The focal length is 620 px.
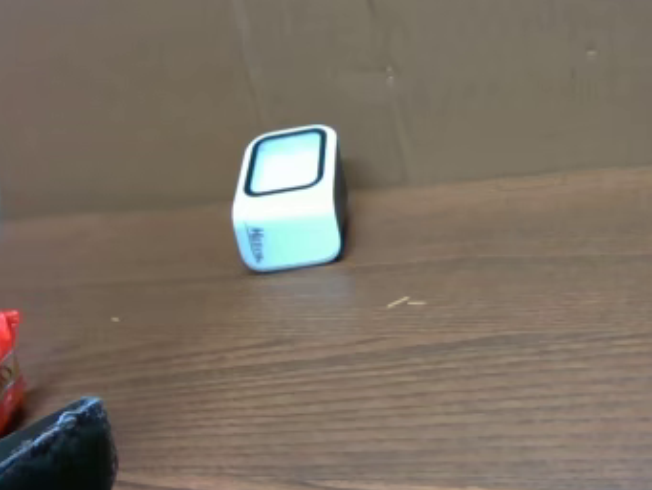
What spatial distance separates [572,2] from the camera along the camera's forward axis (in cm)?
51.2

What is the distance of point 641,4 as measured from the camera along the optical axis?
493 millimetres

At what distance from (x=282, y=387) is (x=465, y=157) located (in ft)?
1.060

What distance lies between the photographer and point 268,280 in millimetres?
545

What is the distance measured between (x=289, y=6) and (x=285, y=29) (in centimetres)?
2.3

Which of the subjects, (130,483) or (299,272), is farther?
(299,272)

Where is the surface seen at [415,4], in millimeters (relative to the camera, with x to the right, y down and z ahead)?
(84, -225, 562)

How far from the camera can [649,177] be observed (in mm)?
535

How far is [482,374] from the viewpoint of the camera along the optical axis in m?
0.372

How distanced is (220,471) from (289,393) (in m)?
0.064

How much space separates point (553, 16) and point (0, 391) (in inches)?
20.25

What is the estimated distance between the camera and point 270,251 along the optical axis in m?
0.544

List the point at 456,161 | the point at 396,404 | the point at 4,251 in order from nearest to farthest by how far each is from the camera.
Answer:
the point at 396,404, the point at 456,161, the point at 4,251

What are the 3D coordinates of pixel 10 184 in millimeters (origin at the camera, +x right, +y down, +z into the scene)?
(-405, -80, 862)

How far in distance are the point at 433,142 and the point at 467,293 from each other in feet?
0.741

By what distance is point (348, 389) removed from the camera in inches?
15.53

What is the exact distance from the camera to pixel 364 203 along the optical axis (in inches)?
25.00

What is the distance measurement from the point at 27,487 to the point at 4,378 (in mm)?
399

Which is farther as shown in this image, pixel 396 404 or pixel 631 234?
pixel 631 234

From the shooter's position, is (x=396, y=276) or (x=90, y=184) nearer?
(x=396, y=276)

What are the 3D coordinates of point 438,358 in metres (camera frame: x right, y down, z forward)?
(0.073, 0.073, 0.396)

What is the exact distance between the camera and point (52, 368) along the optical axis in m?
0.509

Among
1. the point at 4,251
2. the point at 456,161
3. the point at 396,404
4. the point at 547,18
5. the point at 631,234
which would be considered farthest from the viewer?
the point at 4,251
